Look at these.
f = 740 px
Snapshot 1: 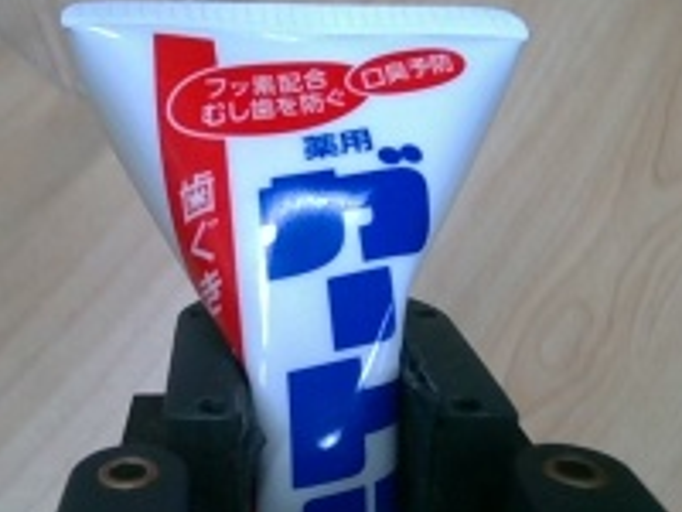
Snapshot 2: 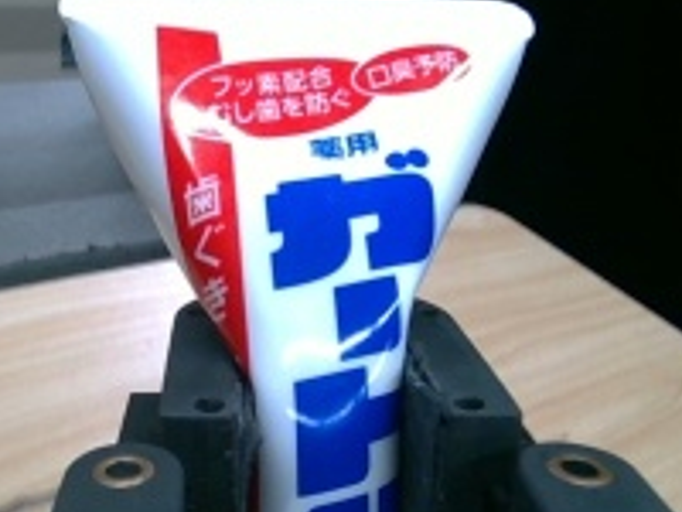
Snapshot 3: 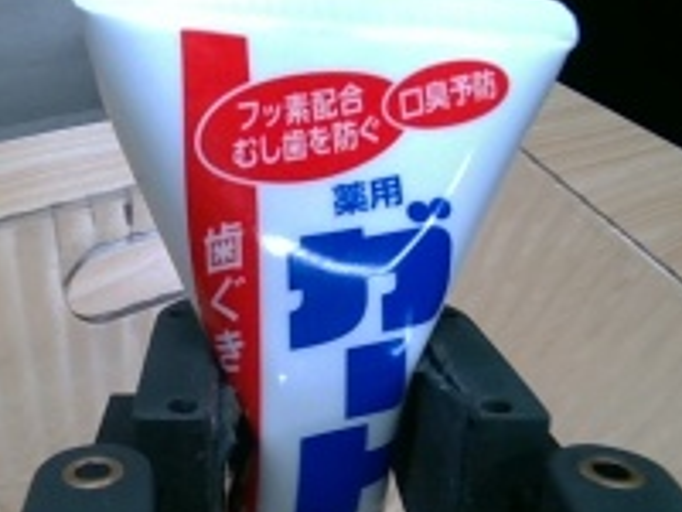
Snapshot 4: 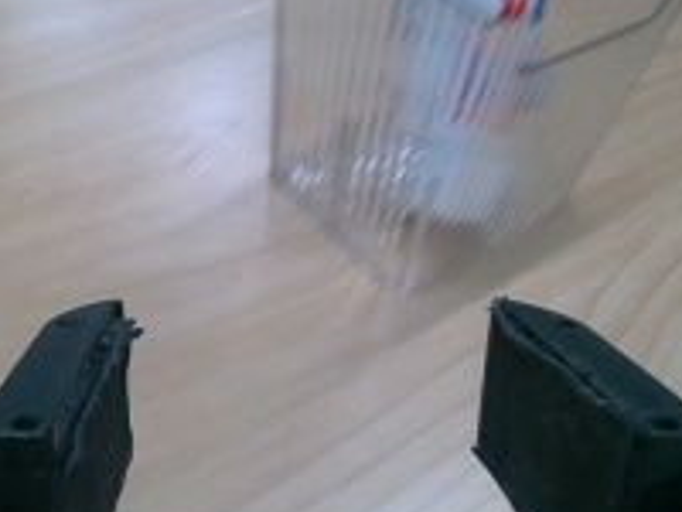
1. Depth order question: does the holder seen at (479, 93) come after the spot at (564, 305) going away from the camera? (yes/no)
no
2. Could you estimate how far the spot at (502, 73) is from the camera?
8.4 inches
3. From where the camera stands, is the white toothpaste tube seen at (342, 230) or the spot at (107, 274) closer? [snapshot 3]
the white toothpaste tube seen at (342, 230)
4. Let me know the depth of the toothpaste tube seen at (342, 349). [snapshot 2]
3.4 inches
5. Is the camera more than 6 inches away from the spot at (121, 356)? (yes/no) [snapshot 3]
yes
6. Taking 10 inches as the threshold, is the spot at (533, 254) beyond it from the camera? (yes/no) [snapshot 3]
yes
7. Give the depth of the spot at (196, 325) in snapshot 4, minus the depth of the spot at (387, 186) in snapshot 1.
6.1 inches
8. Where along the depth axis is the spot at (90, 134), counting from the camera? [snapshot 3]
13.2 inches
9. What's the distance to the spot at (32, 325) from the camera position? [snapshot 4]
9.1 inches
